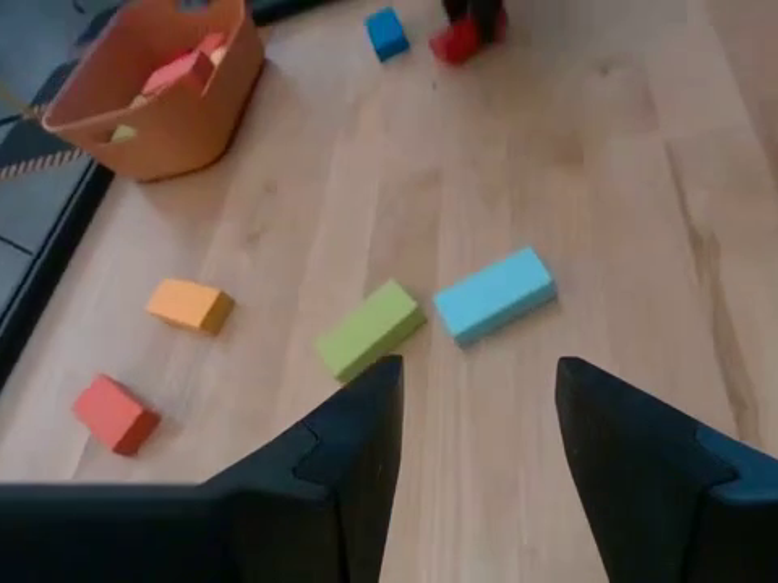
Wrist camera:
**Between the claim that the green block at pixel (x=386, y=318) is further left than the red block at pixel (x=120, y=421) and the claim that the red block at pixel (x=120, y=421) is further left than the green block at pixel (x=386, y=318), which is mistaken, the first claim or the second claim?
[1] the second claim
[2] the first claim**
2

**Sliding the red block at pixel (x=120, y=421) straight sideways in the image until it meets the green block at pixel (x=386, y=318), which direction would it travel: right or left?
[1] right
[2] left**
1

